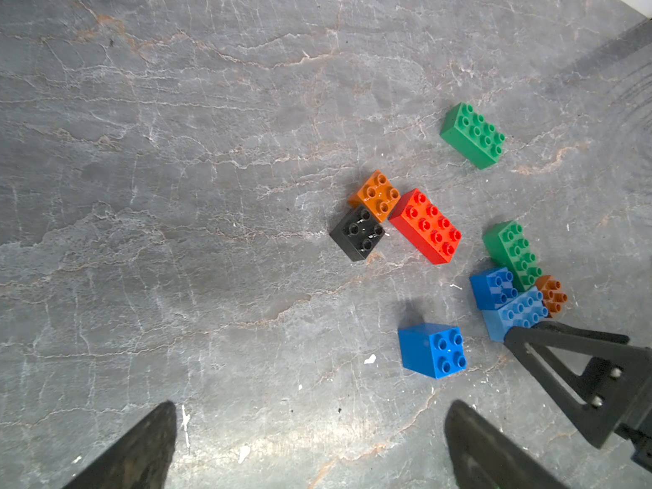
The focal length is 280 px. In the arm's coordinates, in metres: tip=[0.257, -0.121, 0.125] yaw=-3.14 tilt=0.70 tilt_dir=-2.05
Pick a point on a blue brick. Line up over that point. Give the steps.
Blue brick: pixel (433, 355)
Spot straight below the gripper: (249, 351)
Error right in the picture: about 0.134 m
Error up in the picture: about -0.005 m
Picture right, in the arm's axes = (cos(yaw), sin(yaw)) = (cos(-3.14), sin(-3.14)) = (-1.000, -0.002)
Picture up, in the arm's axes = (-sin(yaw), cos(yaw)) = (0.002, -1.000)
Move = error right * picture right + error up * picture up = 0.134 * (-1.000, -0.002) + (-0.005) * (0.002, -1.000) = (-0.134, 0.005) m
New position = tip + move = (0.257, -0.121) + (-0.134, 0.005) = (0.123, -0.116) m
Length of the move = sqrt((-0.134)^2 + 0.005^2) = 0.134 m
Already lined up (within 0.02 m)? 0.134 >= 0.02, so no
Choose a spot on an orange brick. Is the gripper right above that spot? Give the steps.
Orange brick: pixel (377, 194)
Spot straight below the gripper: (249, 351)
Error right in the picture: about 0.100 m
Error up in the picture: about 0.117 m
Picture right, in the arm's axes = (cos(yaw), sin(yaw)) = (cos(-3.14), sin(-3.14)) = (-1.000, -0.002)
Picture up, in the arm's axes = (-sin(yaw), cos(yaw)) = (0.002, -1.000)
Move = error right * picture right + error up * picture up = 0.100 * (-1.000, -0.002) + 0.117 * (0.002, -1.000) = (-0.100, -0.117) m
New position = tip + move = (0.257, -0.121) + (-0.100, -0.117) = (0.157, -0.238) m
Length of the move = sqrt((-0.100)^2 + (-0.117)^2) = 0.154 m
Lined up (within 0.02 m)? 0.154 >= 0.02, so no
